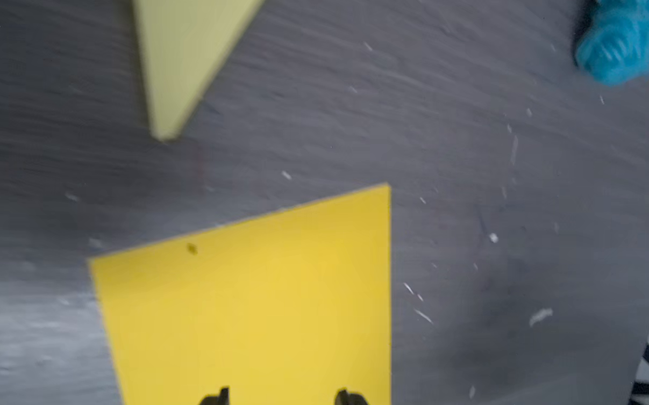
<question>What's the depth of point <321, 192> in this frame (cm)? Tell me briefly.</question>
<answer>The depth is 17.3cm.</answer>
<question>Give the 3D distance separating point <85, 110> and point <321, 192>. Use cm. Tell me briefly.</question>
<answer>approx 10.2cm</answer>
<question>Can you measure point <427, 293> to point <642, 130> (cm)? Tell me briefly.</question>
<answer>Estimated: 28.0cm.</answer>
